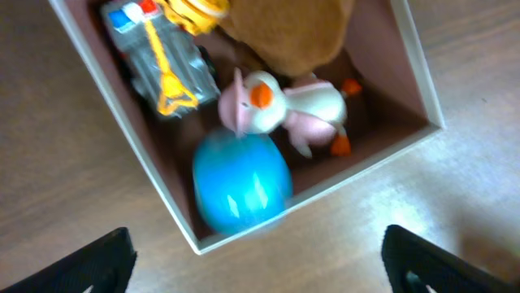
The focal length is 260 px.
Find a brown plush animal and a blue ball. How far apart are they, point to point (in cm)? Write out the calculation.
Brown plush animal: at (291, 29), depth: about 18.0 cm
Blue ball: at (240, 169), depth: about 17.5 cm
Offset across the image: about 10.1 cm
Depth offset = 18.0 - 17.5 = 0.5 cm
Straight-line distance = sqrt(offset across the image^2 + depth offset^2) = sqrt(10.1^2 + 0.5^2) = 10.1 cm
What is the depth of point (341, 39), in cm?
19.1
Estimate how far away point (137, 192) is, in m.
0.252
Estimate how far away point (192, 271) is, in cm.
27.1
